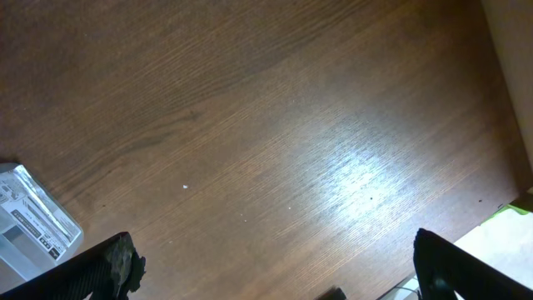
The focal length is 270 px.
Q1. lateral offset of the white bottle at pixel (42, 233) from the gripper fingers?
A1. Around 20.1 centimeters to the left.

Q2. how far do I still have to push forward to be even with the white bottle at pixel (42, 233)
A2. 11.5 centimeters.

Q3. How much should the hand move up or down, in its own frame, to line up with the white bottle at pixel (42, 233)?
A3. Move the gripper 9.9 centimeters down.

